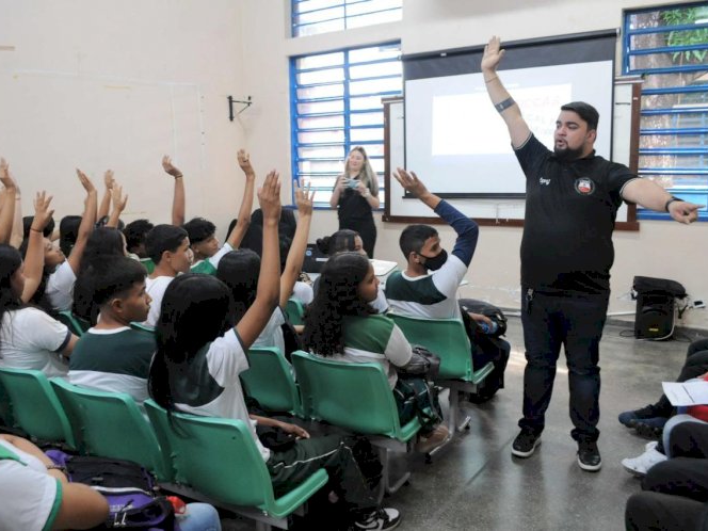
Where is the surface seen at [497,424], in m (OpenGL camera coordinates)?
(0.75, -0.83, -3.27)

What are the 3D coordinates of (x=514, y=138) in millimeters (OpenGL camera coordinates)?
(710, 565, -2766)

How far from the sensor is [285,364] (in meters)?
2.37

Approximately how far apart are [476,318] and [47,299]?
215 centimetres

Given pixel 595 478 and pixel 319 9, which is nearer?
pixel 595 478

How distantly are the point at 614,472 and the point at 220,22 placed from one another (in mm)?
5995

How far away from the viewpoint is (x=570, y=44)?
5208mm

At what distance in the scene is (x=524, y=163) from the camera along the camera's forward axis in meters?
2.78

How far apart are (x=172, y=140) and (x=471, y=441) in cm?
465

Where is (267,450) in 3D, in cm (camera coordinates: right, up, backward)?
(-26, -56, -187)

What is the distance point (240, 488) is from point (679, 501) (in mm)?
1194

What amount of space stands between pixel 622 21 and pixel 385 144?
91.6 inches

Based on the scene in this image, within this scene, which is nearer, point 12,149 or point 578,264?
point 578,264

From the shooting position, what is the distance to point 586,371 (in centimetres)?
268

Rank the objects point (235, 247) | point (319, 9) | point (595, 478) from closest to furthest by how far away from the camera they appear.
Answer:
1. point (595, 478)
2. point (235, 247)
3. point (319, 9)

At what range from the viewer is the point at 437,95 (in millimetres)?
5889

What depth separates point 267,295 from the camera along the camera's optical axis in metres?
1.80

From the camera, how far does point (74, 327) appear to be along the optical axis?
290 cm

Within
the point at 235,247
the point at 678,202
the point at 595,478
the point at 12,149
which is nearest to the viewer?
the point at 678,202

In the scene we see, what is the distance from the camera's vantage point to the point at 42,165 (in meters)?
5.30

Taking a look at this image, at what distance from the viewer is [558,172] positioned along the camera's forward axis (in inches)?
103

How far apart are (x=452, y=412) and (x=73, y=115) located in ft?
14.4

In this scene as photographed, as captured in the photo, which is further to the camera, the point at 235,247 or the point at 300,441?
the point at 235,247
